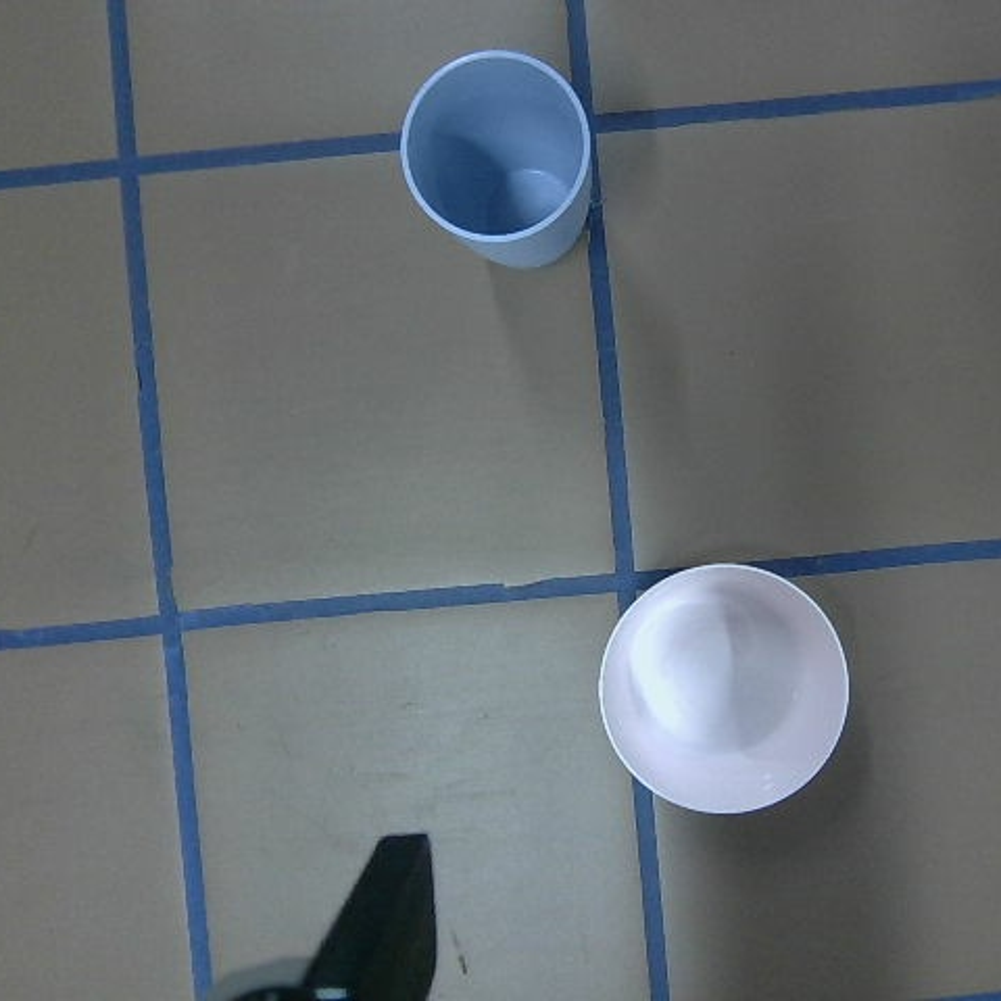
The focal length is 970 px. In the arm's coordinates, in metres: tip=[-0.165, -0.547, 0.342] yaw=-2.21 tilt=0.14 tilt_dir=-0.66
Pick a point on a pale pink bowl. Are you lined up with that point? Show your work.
Pale pink bowl: pixel (726, 682)
Spot straight below the gripper: (674, 635)
Error right in the image ≈ 0.026 m
Error up in the image ≈ -0.025 m
Image right, in the arm's axes = (cos(yaw), sin(yaw)) = (cos(-2.21), sin(-2.21)) = (-0.597, -0.803)
Image up, in the arm's axes = (-sin(yaw), cos(yaw)) = (0.803, -0.597)
Move = error right × image right + error up × image up = 0.026 × (-0.597, -0.803) + (-0.025) × (0.803, -0.597) = (-0.036, -0.006) m
New position = tip + move = (-0.165, -0.547) + (-0.036, -0.006) = (-0.201, -0.553) m
Distance to move = √((-0.036)² + (-0.006)²) = 0.036 m
Lined up (within 0.02 m)? 0.036 ≥ 0.02, so no
